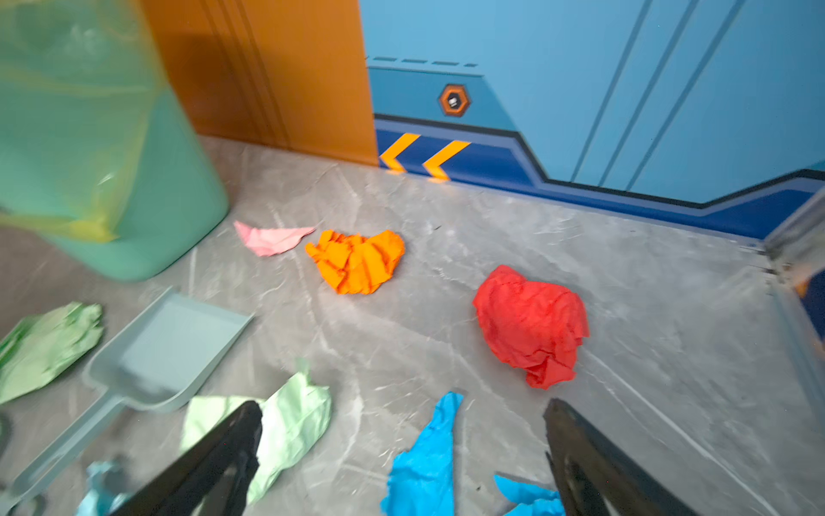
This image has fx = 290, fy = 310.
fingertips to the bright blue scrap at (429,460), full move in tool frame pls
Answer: 2.4 cm to the right, 16.6 cm down and 7.8 cm forward
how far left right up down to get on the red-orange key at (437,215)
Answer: This photo doesn't show any red-orange key.
